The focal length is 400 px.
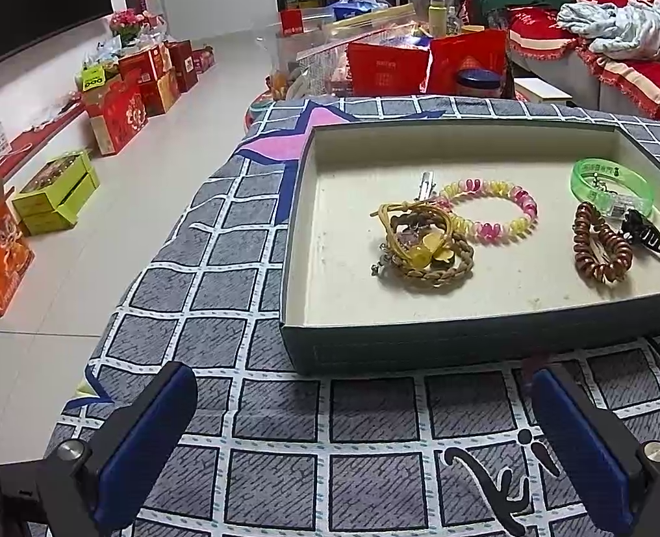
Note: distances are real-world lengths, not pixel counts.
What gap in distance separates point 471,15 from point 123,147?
8.006ft

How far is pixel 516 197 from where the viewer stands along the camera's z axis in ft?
0.87

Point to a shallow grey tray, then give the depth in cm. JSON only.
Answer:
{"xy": [521, 328], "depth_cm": 16.0}

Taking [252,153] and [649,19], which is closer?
[252,153]

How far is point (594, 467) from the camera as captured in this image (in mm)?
65

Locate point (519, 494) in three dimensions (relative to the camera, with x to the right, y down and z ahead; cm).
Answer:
(7.4, 9.3, 13.0)

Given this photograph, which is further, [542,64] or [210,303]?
[542,64]

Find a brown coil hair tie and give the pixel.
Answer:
(601, 253)

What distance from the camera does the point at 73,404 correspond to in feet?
0.59

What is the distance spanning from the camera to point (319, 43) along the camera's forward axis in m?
0.83

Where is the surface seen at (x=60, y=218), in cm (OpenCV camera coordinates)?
(-109.6, -18.5, 135.0)

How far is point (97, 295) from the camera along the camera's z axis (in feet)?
3.58

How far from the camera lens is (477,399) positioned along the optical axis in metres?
0.17

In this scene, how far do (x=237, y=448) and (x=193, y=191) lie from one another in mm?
1459

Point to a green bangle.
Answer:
(612,186)

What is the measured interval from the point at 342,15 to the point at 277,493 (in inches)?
45.60

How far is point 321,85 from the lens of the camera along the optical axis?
79.5 centimetres

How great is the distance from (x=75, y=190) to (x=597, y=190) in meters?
1.78

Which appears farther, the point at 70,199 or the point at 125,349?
the point at 70,199

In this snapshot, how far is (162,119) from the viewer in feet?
7.09
